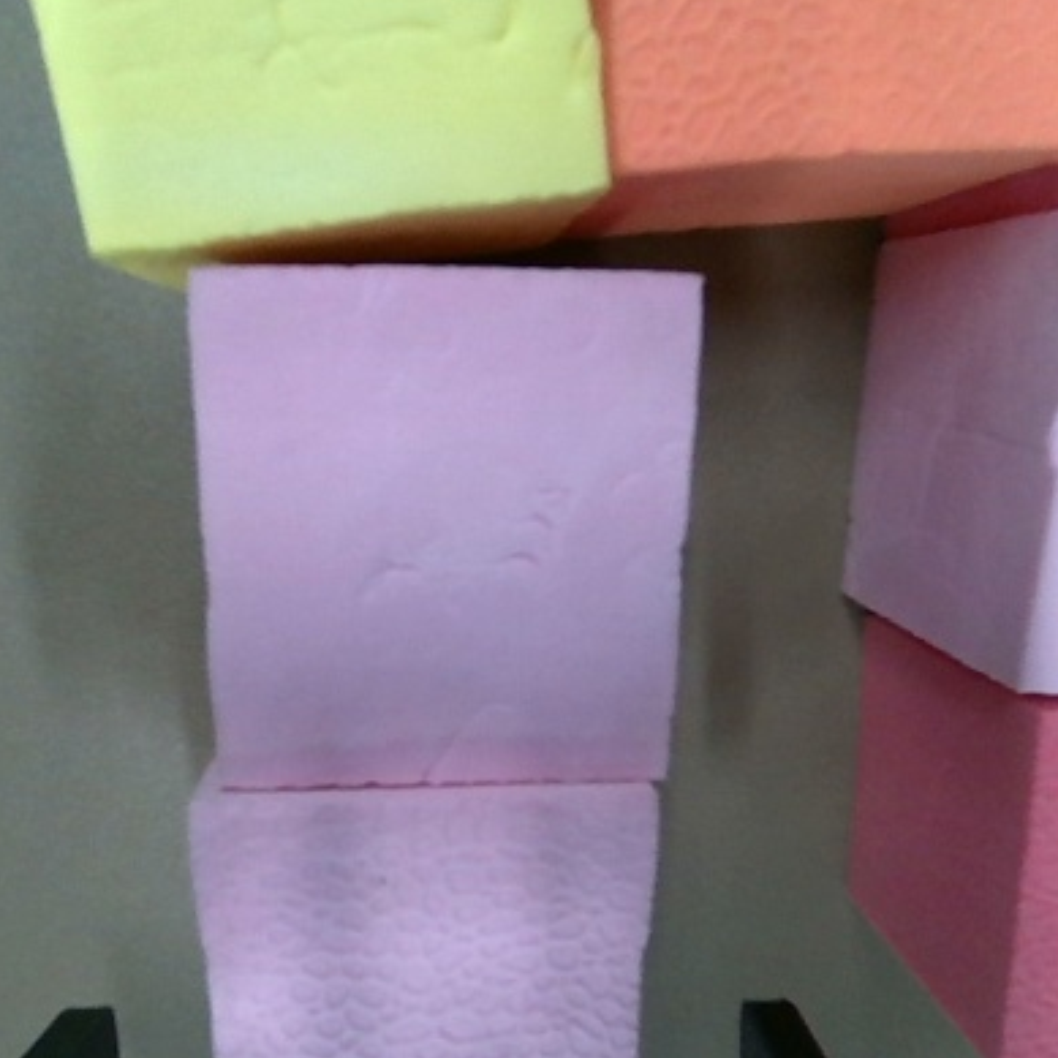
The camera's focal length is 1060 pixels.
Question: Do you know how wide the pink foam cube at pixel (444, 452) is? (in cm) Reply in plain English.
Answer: I'd estimate 5.7 cm.

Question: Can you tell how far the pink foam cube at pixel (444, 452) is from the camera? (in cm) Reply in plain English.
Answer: I'd say 12.3 cm.

